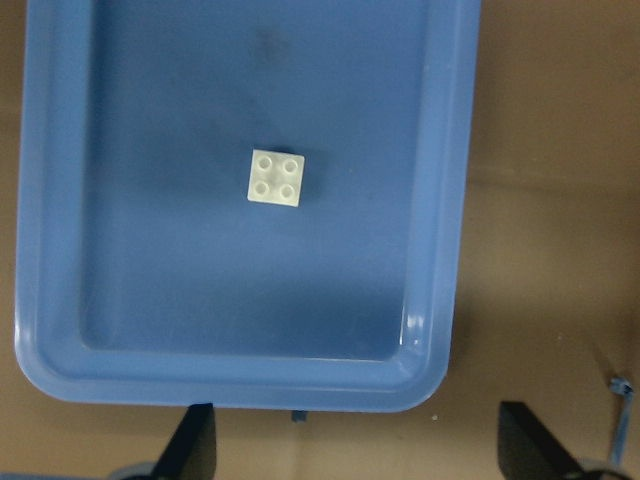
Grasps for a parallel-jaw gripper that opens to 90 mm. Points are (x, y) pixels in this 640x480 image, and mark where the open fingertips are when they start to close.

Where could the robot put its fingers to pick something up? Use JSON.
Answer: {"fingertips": [[255, 216], [295, 140]]}

